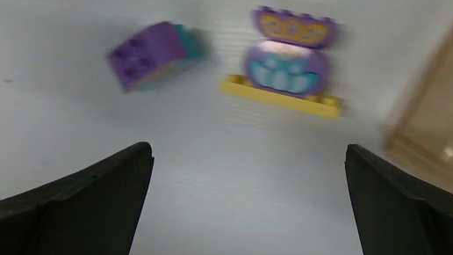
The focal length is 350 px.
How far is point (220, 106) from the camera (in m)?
0.31
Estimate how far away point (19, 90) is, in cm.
35.6
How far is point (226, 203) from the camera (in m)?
0.32
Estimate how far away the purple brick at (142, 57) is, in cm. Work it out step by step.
True span ≈ 5.5 cm
Edge pixels: (115, 74), (177, 36)
Span in the image = √((177 - 115)² + (74 - 36)²) = 73 px
Depth = focal length × true span / span in the image = 350 × 5.5 / 73 = 26.4 cm
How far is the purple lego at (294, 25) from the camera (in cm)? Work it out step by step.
True span ≈ 2.0 cm
Edge pixels: (291, 43), (296, 15)
Span in the image = √((296 - 291)² + (43 - 15)²) = 28 px
Depth = focal length × true span / span in the image = 350 × 2.0 / 28 = 25.0 cm
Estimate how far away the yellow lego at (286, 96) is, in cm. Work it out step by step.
True span ≈ 9.4 cm
Edge pixels: (222, 82), (341, 109)
Span in the image = √((341 - 222)² + (109 - 82)²) = 122 px
Depth = focal length × true span / span in the image = 350 × 9.4 / 122 = 27.0 cm
